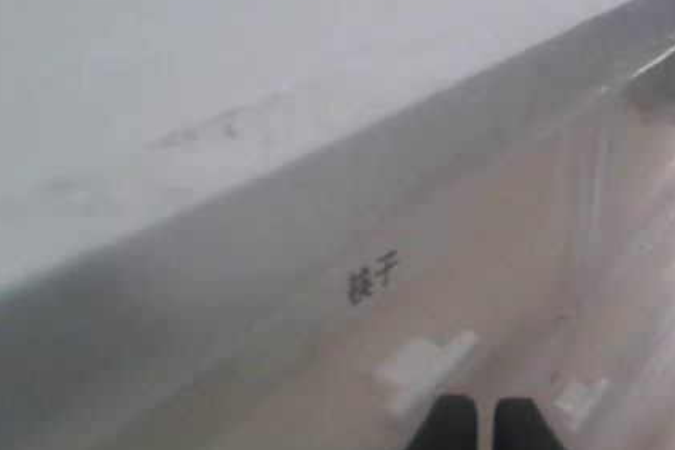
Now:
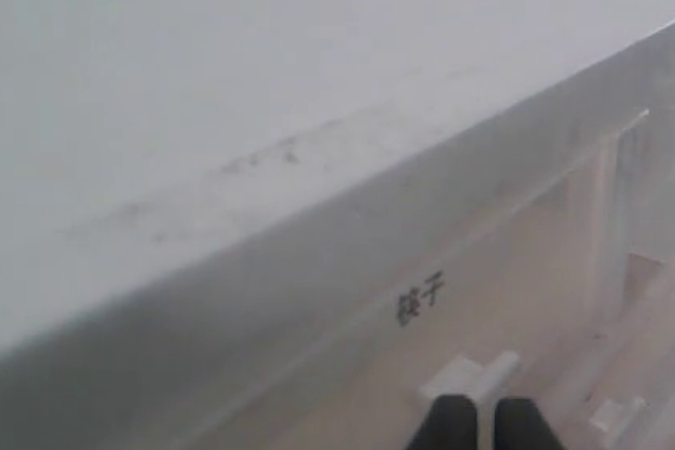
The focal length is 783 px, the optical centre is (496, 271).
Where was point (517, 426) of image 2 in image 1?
on the gripper
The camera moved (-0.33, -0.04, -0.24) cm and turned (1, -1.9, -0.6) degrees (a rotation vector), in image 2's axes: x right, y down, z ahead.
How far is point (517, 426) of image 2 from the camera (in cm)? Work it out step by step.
Same point in image 1: it moves with the camera, so can't triangulate
Depth by eye ≈ 10.5 cm
